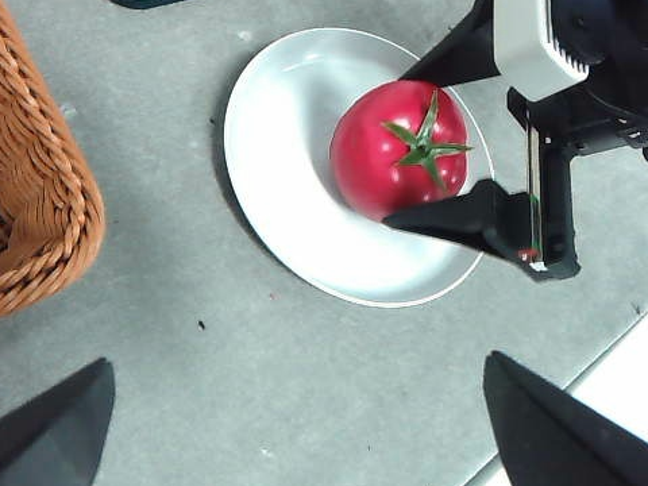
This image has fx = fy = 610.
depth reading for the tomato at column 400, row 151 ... 335mm.
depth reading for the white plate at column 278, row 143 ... 375mm.
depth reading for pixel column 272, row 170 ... 367mm.
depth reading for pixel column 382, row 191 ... 340mm.
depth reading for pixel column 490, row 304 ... 407mm.
